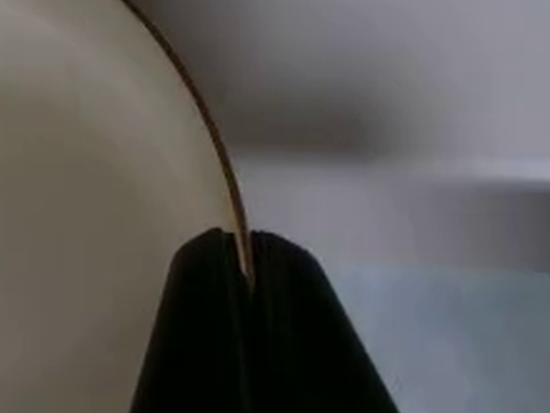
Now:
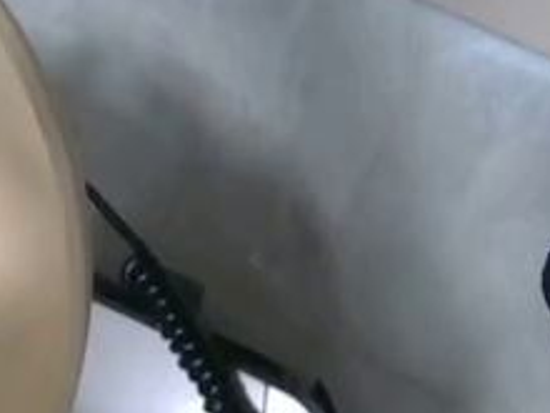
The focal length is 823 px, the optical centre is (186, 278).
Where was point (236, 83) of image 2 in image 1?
hidden
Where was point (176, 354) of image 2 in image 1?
out of view
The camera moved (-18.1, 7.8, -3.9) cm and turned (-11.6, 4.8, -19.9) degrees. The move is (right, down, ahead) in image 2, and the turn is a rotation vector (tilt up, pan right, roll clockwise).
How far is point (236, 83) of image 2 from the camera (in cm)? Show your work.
In image 1: hidden, so can't triangulate
Depth ≈ 65.4 cm
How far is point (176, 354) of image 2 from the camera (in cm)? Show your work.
In image 1: out of view, so can't triangulate
Depth ≈ 43.4 cm
